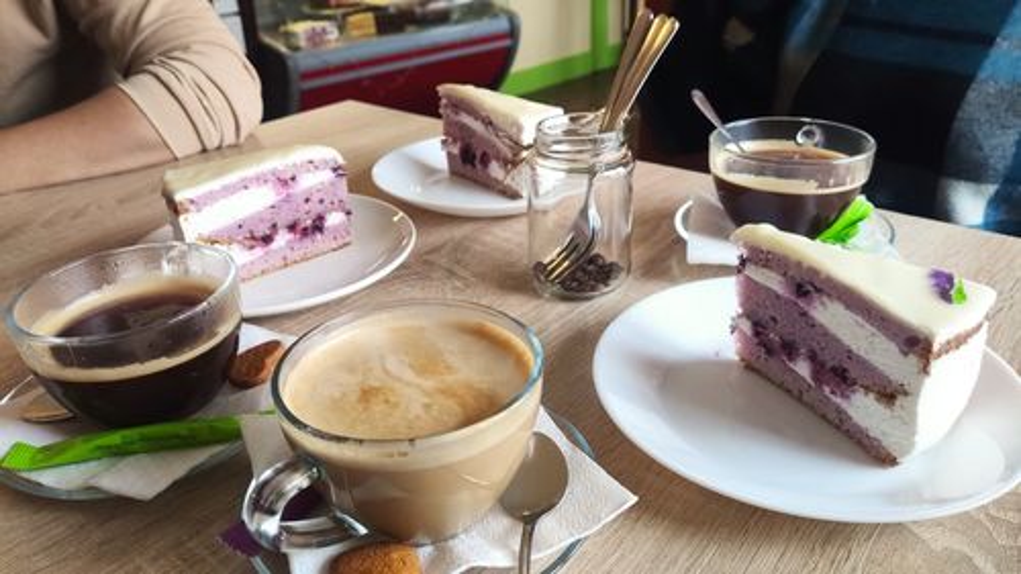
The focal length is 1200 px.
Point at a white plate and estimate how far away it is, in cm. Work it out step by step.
Position in the image: (333, 266)
Edge pixels: (241, 295), (415, 233)
Span in the image = √((415 − 241)² + (295 − 233)²) = 185 px
Real span ≈ 10.4 cm
Distance = focal length × real span / span in the image = 1200 × 10.4 / 185 = 67.5 cm
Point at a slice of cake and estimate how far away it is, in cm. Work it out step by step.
Position in the image: (860, 338)
Edge pixels: (738, 270), (968, 395)
Span in the image = √((968 − 738)² + (395 − 270)²) = 262 px
Real span ≈ 11.5 cm
Distance = focal length × real span / span in the image = 1200 × 11.5 / 262 = 52.7 cm
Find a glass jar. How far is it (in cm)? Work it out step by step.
Position in the image: (566, 215)
Edge pixels: (578, 113), (578, 297)
Span in the image = 297 − 113 = 184 px
Real span ≈ 10.0 cm
Distance = focal length × real span / span in the image = 1200 × 10.0 / 184 = 65.2 cm
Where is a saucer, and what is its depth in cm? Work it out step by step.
Position in the image: (438, 184)
Edge pixels: (376, 162), (521, 213)
Span in the image = √((521 − 376)² + (213 − 162)²) = 154 px
Real span ≈ 10.1 cm
Distance = focal length × real span / span in the image = 1200 × 10.1 / 154 = 78.7 cm
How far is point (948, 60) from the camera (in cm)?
93.2
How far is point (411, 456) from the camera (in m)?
0.430
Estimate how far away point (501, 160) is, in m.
0.782
